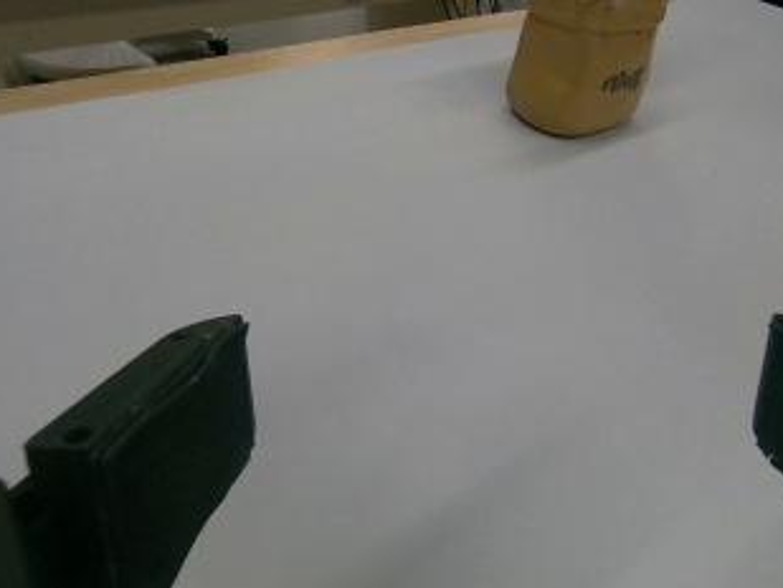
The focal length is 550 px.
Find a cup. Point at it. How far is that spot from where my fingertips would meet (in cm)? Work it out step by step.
Where the fingertips would meet: at (490, 340), depth ~ 11.4 cm
Cup: at (584, 57), depth ~ 29.6 cm
Forward = object depth - fingertip depth = 29.6 - 11.4 = 18.2 cm
Right of the fingertips ~ 6.6 cm
Down from the fingertips ~ -14.1 cm
Total distance = sqrt(forward**2 + right**2 + down**2) = sqrt(18.2**2 + 6.6**2 + (-14.1)**2) = 24.0 cm
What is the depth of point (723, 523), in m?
0.159
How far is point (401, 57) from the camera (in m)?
0.411
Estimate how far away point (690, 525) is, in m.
0.158
